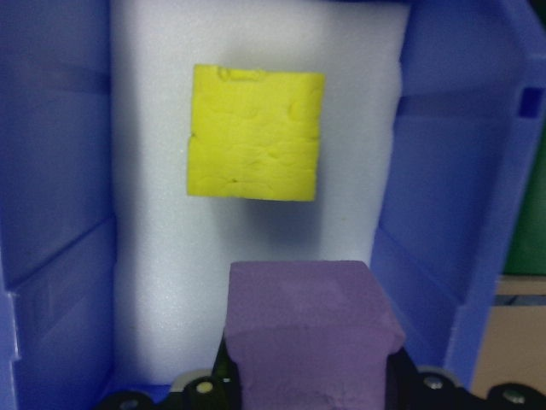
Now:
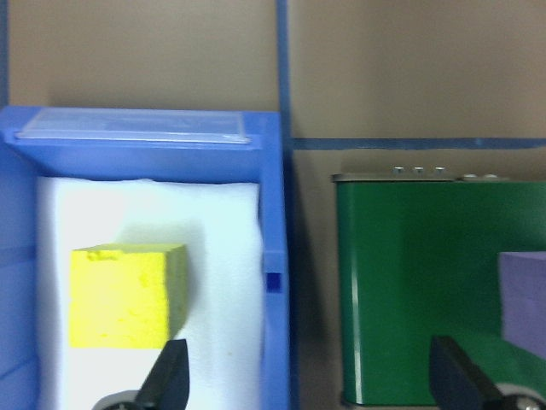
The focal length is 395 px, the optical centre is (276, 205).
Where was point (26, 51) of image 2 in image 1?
out of view
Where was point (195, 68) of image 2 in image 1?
out of view
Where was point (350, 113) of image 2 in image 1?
out of view
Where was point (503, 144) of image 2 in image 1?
out of view
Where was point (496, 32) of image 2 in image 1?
out of view
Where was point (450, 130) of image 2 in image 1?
out of view
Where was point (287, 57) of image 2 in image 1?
out of view
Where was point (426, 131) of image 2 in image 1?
out of view
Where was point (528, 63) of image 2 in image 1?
out of view
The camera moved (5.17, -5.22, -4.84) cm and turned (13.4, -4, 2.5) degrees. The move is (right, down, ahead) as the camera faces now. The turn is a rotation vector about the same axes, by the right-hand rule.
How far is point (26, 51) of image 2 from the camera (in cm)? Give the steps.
Same point in image 1: out of view, so can't triangulate
Depth ≈ 31.1 cm
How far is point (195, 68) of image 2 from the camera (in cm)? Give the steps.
Same point in image 1: out of view, so can't triangulate
Depth ≈ 30.9 cm
